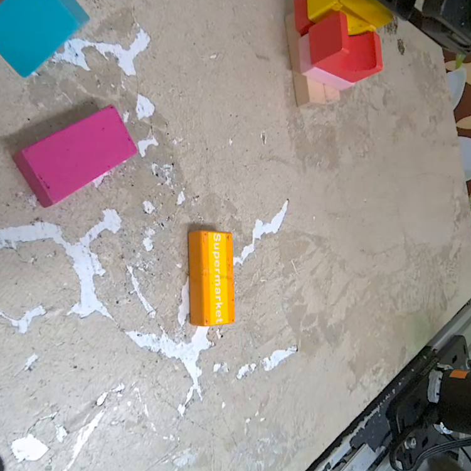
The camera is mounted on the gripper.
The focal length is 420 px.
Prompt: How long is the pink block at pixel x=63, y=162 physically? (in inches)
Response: 2.4in

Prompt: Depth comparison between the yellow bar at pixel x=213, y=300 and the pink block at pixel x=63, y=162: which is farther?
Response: the yellow bar

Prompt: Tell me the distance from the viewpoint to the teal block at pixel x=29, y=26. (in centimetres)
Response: 21.2cm

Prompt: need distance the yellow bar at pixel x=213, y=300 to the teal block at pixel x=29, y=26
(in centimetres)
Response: 17.7cm

